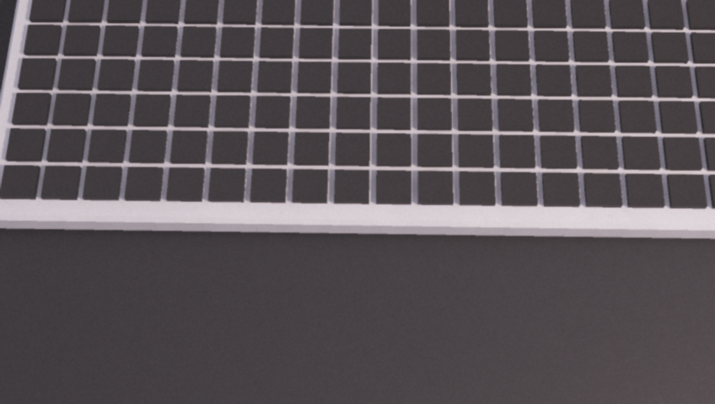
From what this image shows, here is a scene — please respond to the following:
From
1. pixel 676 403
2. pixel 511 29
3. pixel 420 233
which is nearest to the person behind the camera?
pixel 676 403

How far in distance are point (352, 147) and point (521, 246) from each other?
0.296ft

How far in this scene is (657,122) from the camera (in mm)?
480

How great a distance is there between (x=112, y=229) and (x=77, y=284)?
0.097 feet

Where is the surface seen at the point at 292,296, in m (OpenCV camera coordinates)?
(-0.029, 0.043, 0.462)

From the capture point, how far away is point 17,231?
475 mm

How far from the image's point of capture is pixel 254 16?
0.501 meters

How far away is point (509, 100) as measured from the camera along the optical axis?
48.1 centimetres

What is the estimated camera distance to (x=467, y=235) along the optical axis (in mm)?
473

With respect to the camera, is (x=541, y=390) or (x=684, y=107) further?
(x=684, y=107)

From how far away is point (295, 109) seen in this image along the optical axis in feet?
1.586

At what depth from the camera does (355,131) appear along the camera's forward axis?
0.479 meters

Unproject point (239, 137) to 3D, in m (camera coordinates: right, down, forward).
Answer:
(-0.055, -0.030, 0.475)

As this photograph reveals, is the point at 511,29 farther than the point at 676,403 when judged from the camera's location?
Yes

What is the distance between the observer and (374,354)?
0.451 metres

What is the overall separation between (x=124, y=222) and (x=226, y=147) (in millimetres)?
58

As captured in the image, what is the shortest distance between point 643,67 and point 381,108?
0.127 metres

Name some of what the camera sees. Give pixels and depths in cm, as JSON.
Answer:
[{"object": "keyboard", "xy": [362, 117], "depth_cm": 47.8}]
